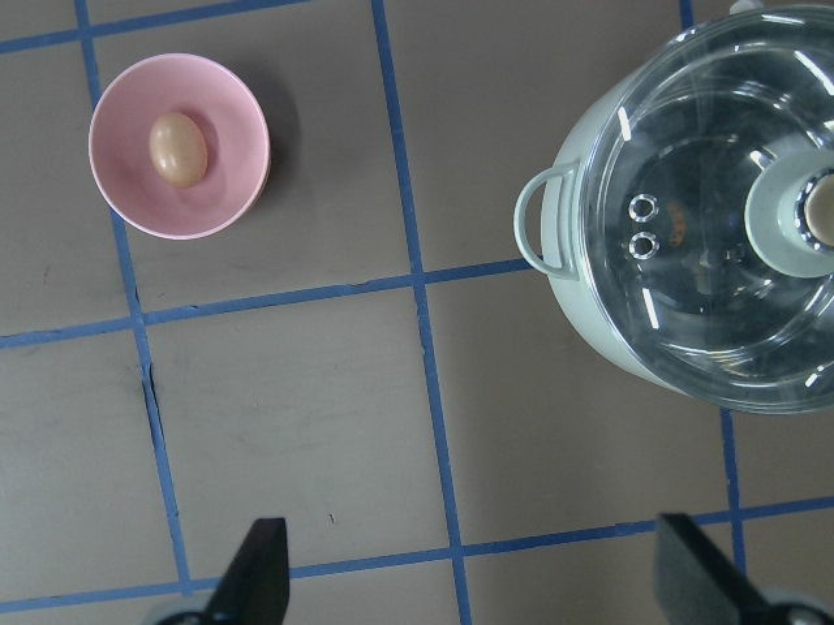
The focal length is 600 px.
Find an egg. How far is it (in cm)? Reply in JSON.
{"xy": [175, 142], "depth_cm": 47.3}
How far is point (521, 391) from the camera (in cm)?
50.7
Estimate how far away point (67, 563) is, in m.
0.53
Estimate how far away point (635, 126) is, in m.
0.38
